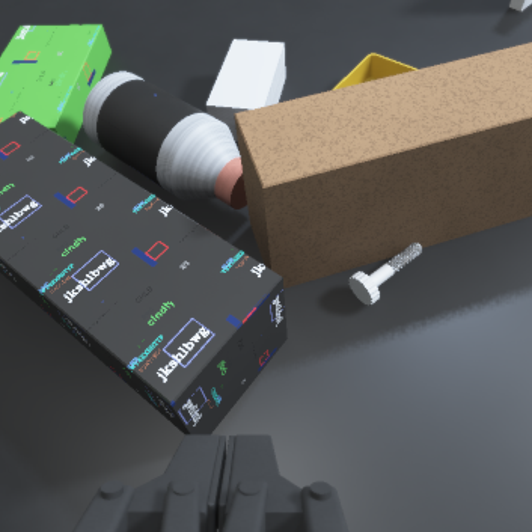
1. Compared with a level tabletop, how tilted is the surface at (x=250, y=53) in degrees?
roughly 0°
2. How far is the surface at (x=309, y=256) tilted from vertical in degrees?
roughly 0°
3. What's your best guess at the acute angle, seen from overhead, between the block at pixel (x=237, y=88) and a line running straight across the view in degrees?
roughly 78°
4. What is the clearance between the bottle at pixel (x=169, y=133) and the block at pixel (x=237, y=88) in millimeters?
roughly 10 mm
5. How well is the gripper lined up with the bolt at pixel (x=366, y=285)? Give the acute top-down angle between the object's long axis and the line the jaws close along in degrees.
roughly 38°
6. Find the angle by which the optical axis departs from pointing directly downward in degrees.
roughly 33°
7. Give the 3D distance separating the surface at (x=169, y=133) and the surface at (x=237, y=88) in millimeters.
roughly 81 mm
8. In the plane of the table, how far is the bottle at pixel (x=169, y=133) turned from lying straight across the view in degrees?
roughly 40°
